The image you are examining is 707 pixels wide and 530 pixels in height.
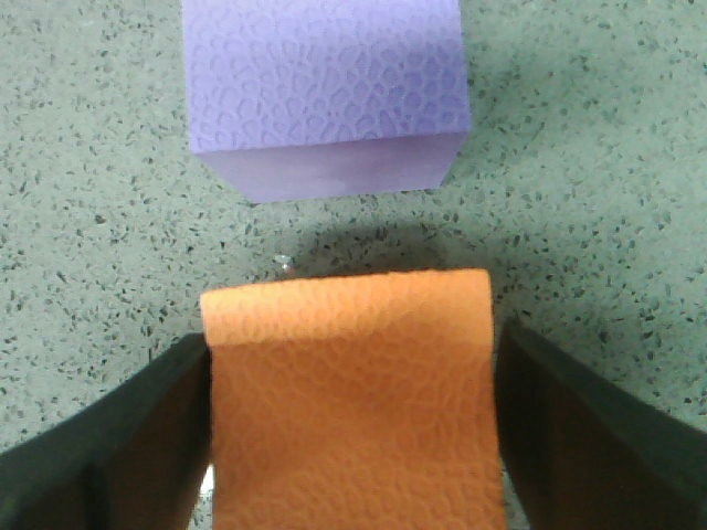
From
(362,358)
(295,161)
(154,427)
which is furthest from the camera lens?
(295,161)

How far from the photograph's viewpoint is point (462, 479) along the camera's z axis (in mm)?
101

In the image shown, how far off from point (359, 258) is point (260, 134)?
6.5 cm

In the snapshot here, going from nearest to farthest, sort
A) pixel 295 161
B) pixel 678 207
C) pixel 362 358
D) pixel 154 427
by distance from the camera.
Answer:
pixel 154 427
pixel 362 358
pixel 295 161
pixel 678 207

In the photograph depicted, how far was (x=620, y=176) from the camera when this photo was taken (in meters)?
0.169

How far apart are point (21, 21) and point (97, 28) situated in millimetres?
27

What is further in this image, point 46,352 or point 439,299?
point 46,352

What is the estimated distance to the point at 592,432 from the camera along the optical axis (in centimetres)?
8.0

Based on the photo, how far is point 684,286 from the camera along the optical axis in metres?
0.164

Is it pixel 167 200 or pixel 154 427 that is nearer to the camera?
pixel 154 427

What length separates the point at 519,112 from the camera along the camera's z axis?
17.2cm

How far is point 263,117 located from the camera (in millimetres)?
116

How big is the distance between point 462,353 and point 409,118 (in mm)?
49

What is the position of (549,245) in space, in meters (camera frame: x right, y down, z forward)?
(0.060, 0.002, 0.168)

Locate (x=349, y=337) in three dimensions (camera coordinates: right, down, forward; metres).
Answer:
(-0.001, 0.019, 0.104)

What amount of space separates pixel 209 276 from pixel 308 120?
0.076 m

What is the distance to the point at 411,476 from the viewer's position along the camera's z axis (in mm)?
101

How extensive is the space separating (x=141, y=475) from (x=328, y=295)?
0.043 meters

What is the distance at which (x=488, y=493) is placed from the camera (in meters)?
0.100

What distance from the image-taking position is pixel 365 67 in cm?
11.6

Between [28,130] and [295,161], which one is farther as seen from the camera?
[28,130]

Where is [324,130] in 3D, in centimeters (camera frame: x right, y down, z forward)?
(-0.6, -2.3, 11.5)

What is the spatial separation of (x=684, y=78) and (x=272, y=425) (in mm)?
162
